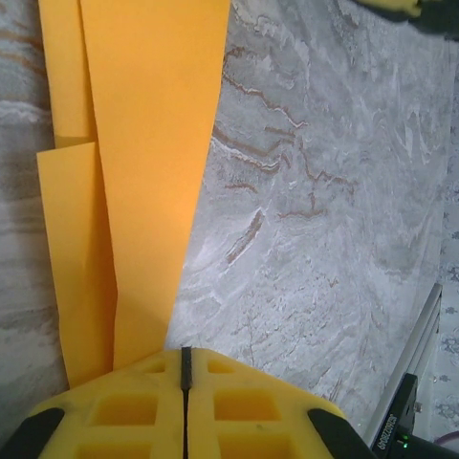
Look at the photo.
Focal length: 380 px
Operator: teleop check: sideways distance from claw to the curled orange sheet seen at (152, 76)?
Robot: 7 millimetres left
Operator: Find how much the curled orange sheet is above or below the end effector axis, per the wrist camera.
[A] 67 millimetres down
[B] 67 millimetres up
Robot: B
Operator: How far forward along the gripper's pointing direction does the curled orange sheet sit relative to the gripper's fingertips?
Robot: 10 millimetres
